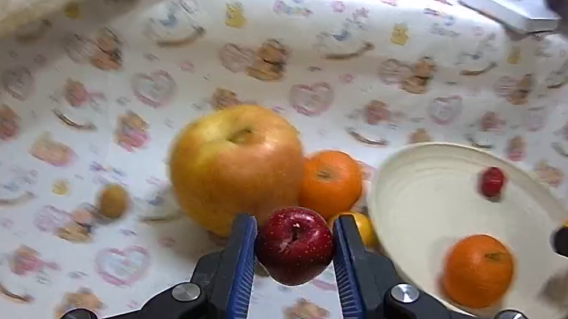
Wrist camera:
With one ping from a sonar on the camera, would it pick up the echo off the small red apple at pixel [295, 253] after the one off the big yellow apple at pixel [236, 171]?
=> no
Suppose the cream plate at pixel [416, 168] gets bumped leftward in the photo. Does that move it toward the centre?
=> yes
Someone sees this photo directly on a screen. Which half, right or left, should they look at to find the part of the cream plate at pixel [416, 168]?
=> right
